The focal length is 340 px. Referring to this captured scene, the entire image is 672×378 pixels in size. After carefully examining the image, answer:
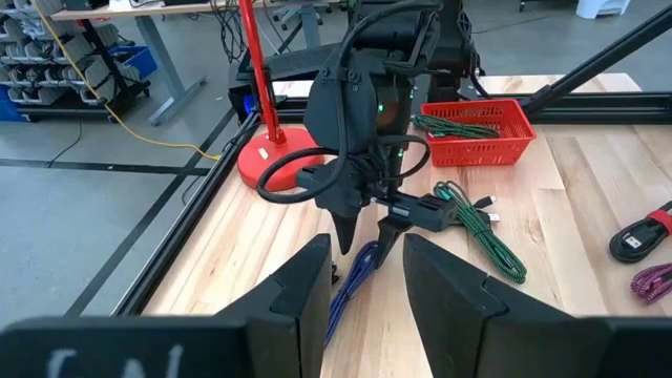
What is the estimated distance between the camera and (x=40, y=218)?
74.97 inches

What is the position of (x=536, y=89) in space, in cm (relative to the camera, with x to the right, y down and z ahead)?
(39.0, -20.3, 66.7)

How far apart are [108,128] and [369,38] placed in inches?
115.11

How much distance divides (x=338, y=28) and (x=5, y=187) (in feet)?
9.515

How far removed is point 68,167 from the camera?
2.259 meters

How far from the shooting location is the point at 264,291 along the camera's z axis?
0.221ft

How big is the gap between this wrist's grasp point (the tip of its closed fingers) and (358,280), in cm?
30.6

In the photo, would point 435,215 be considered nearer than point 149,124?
Yes

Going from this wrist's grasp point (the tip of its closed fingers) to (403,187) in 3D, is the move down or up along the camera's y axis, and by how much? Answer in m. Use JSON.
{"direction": "up", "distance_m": 0.026}

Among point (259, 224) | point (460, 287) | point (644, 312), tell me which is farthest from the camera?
point (259, 224)

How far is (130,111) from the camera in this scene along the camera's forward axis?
2.756 metres

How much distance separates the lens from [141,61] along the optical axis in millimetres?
2951

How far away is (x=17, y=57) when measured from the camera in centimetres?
235.5

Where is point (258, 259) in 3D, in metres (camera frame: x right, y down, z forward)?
(-0.106, 0.090, 0.451)

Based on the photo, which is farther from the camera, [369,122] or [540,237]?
[540,237]

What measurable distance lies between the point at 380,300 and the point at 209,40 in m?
4.133

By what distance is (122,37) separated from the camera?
3.084 meters

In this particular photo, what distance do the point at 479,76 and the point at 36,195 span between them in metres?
2.567

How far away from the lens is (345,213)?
321 mm

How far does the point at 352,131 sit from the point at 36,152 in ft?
10.196

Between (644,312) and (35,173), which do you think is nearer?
(644,312)

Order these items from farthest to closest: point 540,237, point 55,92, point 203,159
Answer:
point 55,92 → point 203,159 → point 540,237

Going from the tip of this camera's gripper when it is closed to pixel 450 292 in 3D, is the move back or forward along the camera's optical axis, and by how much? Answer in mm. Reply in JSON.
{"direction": "back", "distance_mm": 38}

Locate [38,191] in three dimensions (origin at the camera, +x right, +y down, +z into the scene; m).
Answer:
(-1.877, -0.004, 2.100)

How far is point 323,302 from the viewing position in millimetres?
85

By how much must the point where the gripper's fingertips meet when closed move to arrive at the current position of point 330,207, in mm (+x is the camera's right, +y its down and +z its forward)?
(-18, -5, 218)

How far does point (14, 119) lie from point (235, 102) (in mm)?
2840
